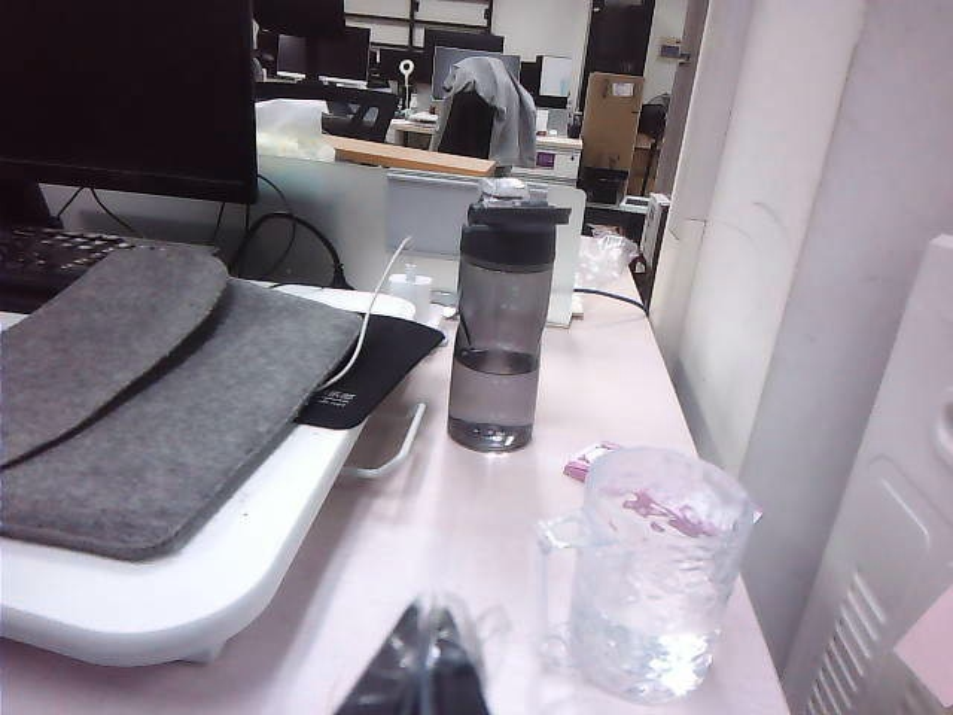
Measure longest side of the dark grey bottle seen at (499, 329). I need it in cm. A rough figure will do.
19 centimeters

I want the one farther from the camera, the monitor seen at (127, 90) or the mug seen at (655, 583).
The monitor

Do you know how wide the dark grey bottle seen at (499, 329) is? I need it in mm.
63 millimeters

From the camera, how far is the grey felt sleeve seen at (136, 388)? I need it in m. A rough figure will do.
0.42 meters

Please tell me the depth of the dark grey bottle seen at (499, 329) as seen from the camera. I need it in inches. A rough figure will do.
20 inches

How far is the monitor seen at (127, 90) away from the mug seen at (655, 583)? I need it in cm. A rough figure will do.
55 centimeters

